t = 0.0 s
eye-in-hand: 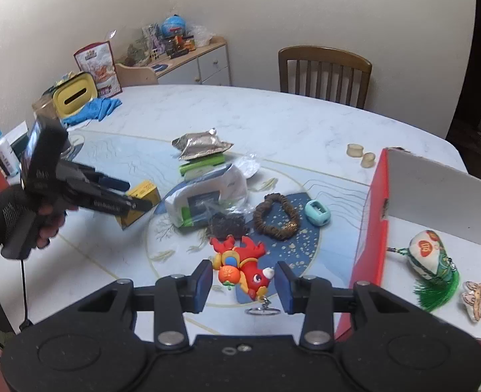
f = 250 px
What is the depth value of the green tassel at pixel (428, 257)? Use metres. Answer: 0.225m.
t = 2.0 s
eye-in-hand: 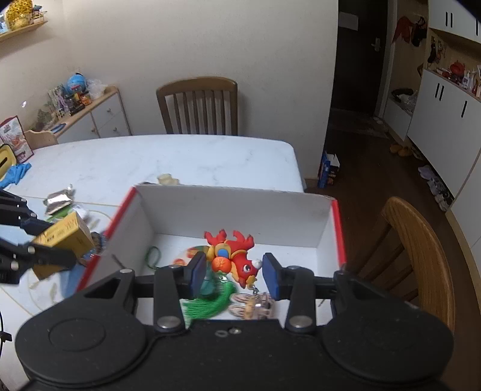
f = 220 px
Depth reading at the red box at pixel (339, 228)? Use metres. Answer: 0.233m.
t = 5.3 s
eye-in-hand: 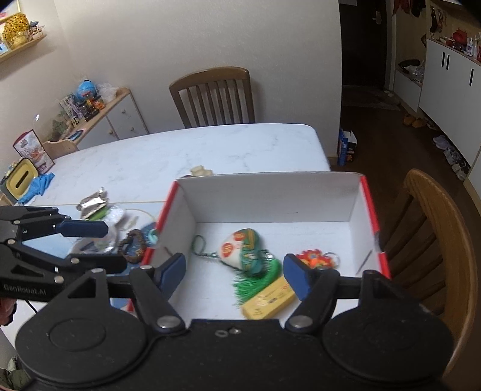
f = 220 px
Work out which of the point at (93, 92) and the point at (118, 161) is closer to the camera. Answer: The point at (118, 161).
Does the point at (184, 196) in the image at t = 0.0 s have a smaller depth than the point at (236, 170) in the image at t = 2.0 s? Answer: Yes.
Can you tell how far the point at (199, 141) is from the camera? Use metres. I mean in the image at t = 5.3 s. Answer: 0.605m.
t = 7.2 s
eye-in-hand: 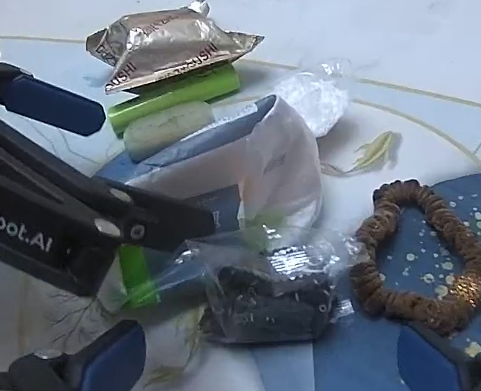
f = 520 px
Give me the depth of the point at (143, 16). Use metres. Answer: 0.309m.
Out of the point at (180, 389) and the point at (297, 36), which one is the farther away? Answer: The point at (297, 36).
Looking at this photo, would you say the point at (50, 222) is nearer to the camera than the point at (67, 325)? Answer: Yes.
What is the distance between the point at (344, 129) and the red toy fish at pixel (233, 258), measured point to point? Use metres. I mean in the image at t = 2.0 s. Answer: 2.512m.
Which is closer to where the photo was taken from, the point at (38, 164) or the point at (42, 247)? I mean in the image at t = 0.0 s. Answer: The point at (38, 164).
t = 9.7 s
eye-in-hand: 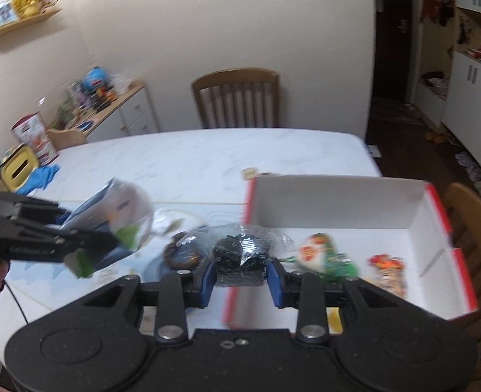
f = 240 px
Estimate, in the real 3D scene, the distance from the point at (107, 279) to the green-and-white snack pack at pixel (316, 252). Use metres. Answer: 0.352m.
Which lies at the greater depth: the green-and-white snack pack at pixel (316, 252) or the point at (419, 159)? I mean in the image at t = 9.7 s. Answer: The point at (419, 159).
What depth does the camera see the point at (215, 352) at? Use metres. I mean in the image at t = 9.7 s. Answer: 0.048m.
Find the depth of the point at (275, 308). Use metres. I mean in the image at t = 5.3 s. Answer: 0.259m.
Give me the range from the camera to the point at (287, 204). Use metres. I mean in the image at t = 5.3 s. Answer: 0.345m.
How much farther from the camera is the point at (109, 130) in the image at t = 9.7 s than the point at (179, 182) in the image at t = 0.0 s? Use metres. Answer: 0.574m.
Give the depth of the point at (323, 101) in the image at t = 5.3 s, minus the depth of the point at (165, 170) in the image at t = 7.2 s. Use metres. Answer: 0.972m.
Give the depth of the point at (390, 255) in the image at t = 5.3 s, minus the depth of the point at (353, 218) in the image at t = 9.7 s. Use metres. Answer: 0.150m.
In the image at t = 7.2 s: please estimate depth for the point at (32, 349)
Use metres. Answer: 0.221m.
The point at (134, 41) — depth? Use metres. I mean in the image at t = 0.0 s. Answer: 0.949m.
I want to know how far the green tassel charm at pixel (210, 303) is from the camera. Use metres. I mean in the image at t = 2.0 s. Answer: 0.272m.
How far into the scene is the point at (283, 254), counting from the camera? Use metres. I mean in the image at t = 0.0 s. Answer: 0.301m.
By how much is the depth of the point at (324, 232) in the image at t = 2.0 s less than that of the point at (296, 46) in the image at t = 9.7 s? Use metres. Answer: 0.740m.
